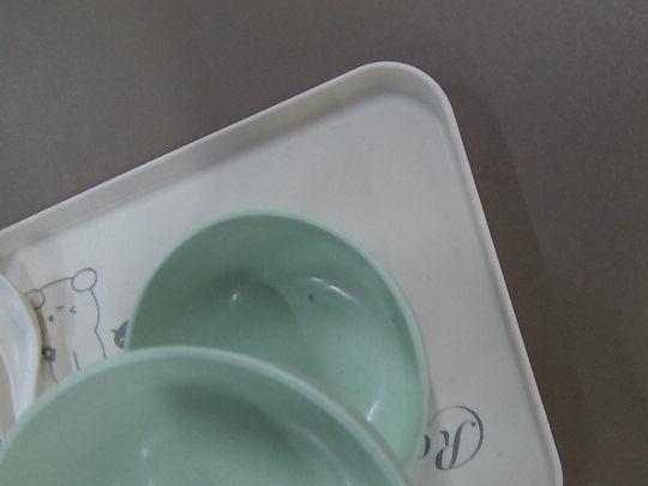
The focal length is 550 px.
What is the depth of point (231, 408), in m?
0.193
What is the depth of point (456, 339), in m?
0.251
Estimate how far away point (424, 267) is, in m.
0.255
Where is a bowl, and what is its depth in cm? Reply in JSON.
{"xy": [270, 287], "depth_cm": 26.1}
